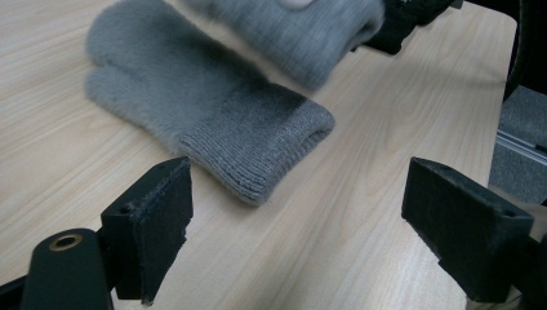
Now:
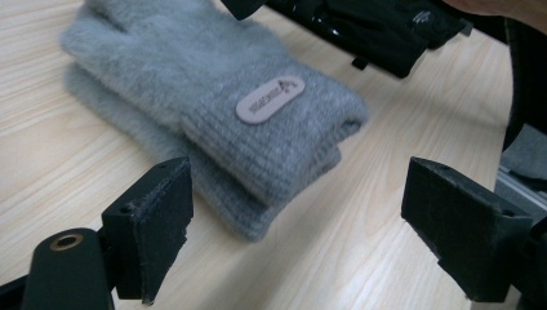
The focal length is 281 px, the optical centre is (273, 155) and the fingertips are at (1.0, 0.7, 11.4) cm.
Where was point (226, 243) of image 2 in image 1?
[236, 210]
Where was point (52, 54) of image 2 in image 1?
[72, 71]
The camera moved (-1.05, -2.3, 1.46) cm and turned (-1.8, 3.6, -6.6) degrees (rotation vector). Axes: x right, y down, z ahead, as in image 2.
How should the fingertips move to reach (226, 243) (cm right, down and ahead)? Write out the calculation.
Same point in image 1: (236, 210)
Lens distortion: small
With the camera's turn undone = (236, 210) rotated by (1.8, -3.6, 6.6) degrees = (213, 196)
Parallax in y = 196 - 243 = -47 px
Pixels from centre = 196 - 155 = 41 px
Depth = (focal length · move down - pixels from centre · move ahead) / parallax = (281 · (-2.3) - 41 · 1.46) / (-47) = (-646.3 - 59.86) / (-47) = -706.16 / (-47) = 15.0 cm
Right of the camera = (x - centre x) · depth / focal length = (226 - 273) · 15.0 / 281 = -2.5 cm
Down from the camera = (y - centre y) · depth / focal length = (243 - 155) · 15.0 / 281 = 4.7 cm
From the fingertips = (right, down, depth) - fingertips = (-2.5, 4.7, 15.0) - (1.0, 0.7, 11.4) = (-3.5, 4.0, 3.6) cm
Is that point where the fingertips would close? no
